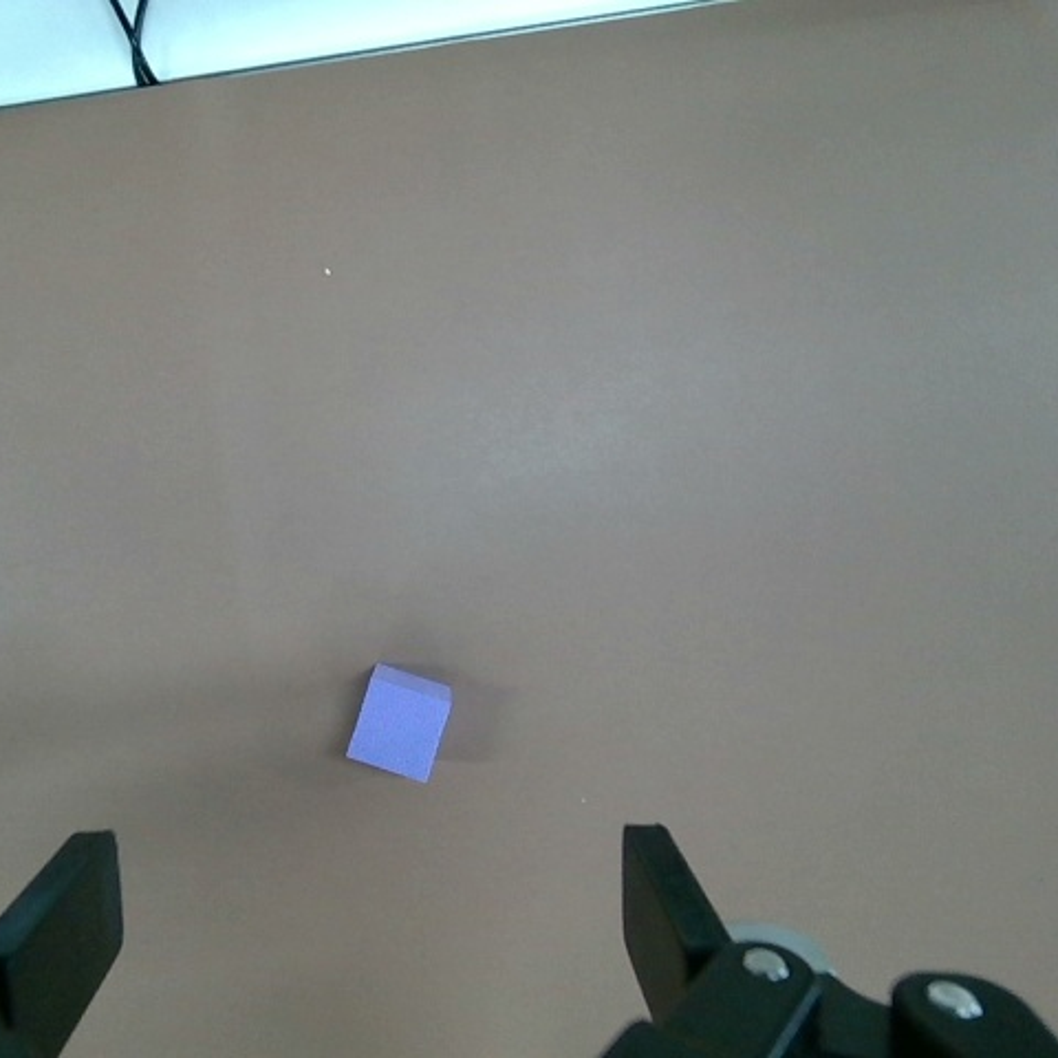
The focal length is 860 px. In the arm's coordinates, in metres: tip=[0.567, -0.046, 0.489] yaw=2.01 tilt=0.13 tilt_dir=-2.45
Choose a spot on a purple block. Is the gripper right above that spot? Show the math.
Purple block: pixel (402, 726)
Going straight down, the gripper lands at: (429, 613)
Offset right in the picture ≈ -0.019 m
Offset up in the picture ≈ -0.074 m
Picture right, in the arm's axes = (cos(yaw), sin(yaw)) = (cos(2.01), sin(2.01)) = (-0.425, 0.905)
Picture up, in the arm's axes = (-sin(yaw), cos(yaw)) = (-0.905, -0.425)
Move = offset right · picture right + offset up · picture up = -0.019 · (-0.425, 0.905) + (-0.074) · (-0.905, -0.425) = (0.075, 0.014) m
Goal = tip + move = (0.567, -0.046) + (0.075, 0.014) = (0.642, -0.032) m
Length of the move = √(0.075² + 0.014²) = 0.076 m
Lined up (within 0.02 m)? 0.076 ≥ 0.02, so no
